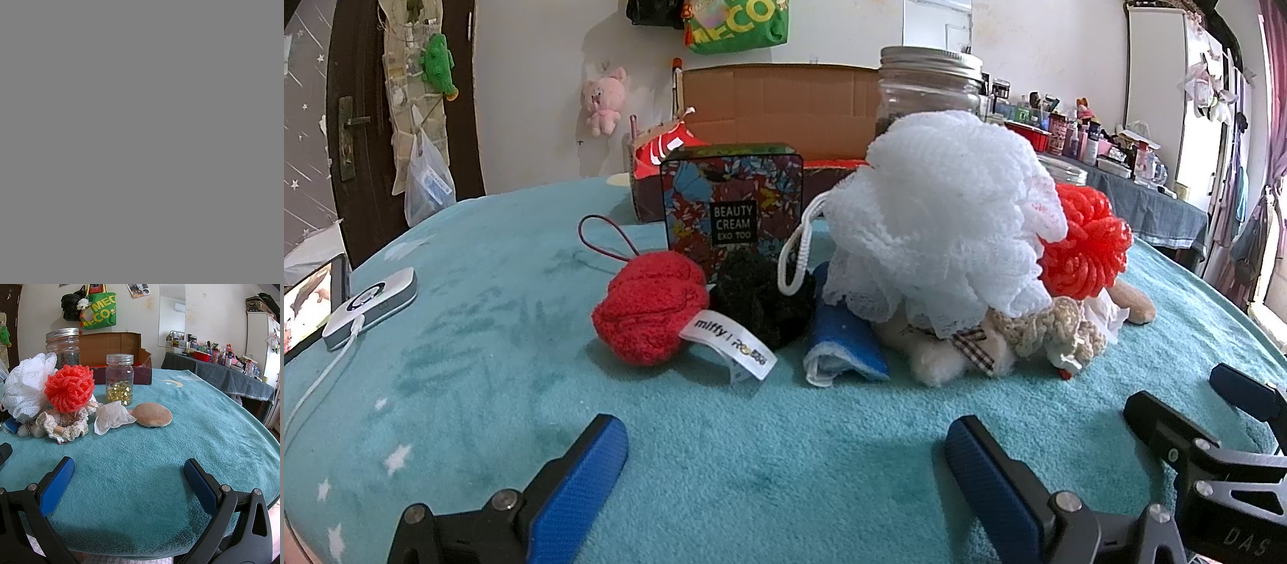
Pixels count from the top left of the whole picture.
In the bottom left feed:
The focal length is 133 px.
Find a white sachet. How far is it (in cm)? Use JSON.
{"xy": [113, 417], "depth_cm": 15.3}
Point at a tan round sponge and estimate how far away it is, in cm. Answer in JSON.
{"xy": [152, 417], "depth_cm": 16.2}
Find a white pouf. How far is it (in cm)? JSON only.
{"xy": [26, 389], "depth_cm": 10.7}
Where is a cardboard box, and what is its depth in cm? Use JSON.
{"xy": [112, 348], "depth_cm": 47.4}
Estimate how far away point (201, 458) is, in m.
0.115
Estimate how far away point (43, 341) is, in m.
1.111
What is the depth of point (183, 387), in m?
0.304
